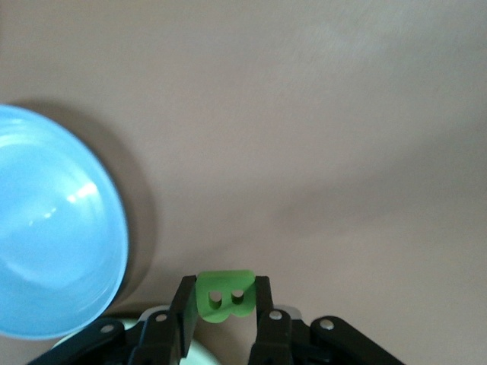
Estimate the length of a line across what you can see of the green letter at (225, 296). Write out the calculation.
Physical size ≈ 2.5 cm
Edges: (225, 271), (226, 319)
Size in pixels = sqrt((226 - 225)^2 + (319 - 271)^2) = 48 px
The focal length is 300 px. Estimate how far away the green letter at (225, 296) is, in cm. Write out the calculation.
Depth = focal length * physical size / size in pixels = 300 * 2.5 / 48 = 15.6 cm
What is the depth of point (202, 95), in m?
0.225
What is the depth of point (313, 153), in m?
0.225
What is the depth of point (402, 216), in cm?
22.7
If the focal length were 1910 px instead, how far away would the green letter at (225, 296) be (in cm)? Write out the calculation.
Depth = focal length * physical size / size in pixels = 1910 * 2.5 / 48 = 99.5 cm
